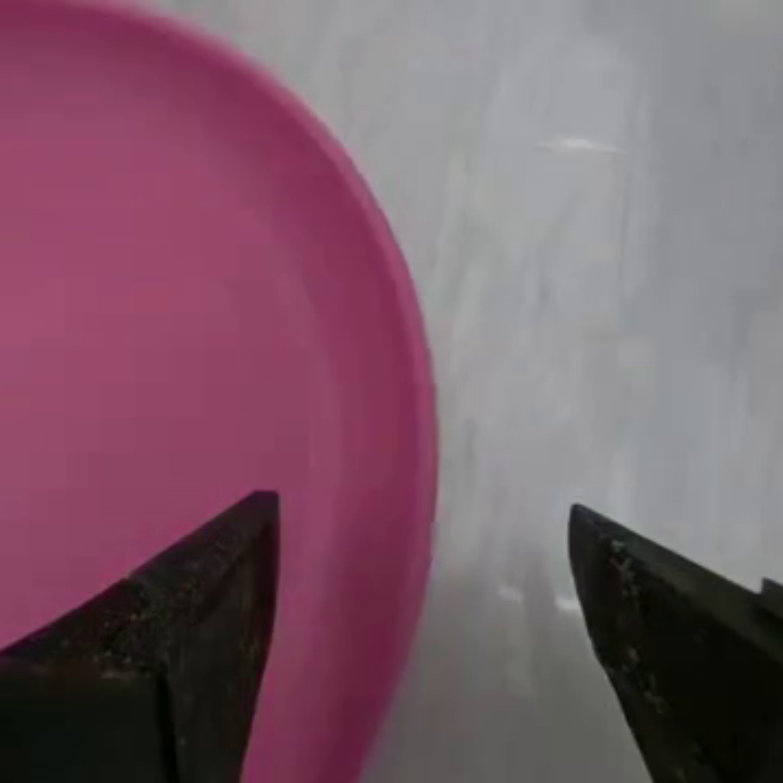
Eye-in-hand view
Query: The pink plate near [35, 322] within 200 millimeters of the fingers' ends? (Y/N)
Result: Y
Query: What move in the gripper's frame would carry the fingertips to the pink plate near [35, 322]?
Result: 73 millimeters left / 20 millimeters up / 41 millimeters forward
